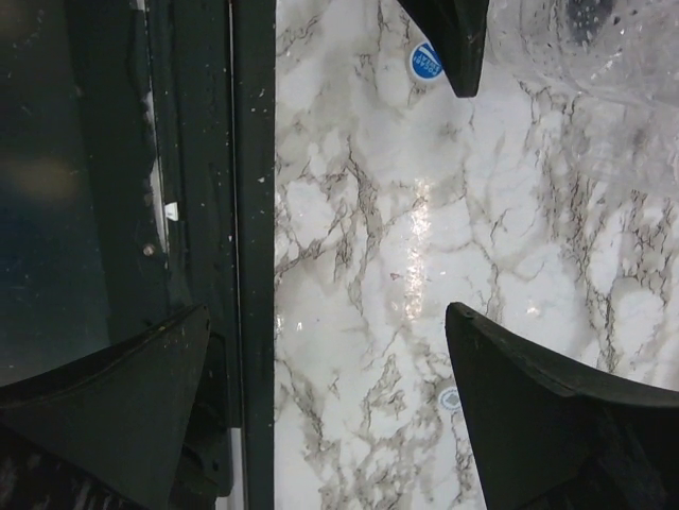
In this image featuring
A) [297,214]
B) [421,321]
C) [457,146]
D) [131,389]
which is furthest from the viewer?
[421,321]

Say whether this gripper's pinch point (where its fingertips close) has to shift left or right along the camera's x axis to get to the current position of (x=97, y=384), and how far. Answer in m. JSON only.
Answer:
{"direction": "left", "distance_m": 0.043}

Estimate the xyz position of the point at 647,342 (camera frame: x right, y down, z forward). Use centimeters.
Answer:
(28.5, 7.9, 38.3)

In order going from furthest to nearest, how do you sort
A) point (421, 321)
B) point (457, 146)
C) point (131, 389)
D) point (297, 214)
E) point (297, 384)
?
point (297, 384), point (421, 321), point (297, 214), point (457, 146), point (131, 389)

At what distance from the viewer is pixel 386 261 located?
37.0 cm

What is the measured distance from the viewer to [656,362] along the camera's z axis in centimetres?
39.0

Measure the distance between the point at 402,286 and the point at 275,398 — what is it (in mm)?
175

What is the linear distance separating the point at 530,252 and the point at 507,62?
0.513 feet

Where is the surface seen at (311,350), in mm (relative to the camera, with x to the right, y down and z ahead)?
(-30, 89, 402)

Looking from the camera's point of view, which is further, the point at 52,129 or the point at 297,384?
the point at 297,384

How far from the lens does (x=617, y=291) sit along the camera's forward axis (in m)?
0.37

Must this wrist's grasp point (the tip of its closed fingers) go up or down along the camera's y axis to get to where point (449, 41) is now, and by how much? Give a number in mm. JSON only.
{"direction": "up", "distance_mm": 105}

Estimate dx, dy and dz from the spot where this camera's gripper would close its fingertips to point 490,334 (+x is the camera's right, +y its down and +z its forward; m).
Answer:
(0.044, 0.000, -0.042)

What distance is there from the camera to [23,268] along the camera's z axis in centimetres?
38.7

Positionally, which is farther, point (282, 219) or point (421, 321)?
point (421, 321)

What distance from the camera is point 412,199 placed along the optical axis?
0.35 m

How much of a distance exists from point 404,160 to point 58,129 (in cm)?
28.9

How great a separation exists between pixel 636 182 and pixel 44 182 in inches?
19.77

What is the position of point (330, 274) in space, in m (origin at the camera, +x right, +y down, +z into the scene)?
(-0.011, 0.016, 0.377)

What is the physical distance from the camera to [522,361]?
0.292 feet

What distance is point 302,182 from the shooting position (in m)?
0.35

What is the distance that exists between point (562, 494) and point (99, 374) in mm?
92

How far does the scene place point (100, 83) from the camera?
0.33 metres

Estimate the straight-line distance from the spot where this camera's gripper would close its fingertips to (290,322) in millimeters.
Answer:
252

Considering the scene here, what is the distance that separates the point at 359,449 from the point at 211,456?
0.15 m

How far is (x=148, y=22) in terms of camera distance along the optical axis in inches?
12.46

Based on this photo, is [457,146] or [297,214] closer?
[457,146]
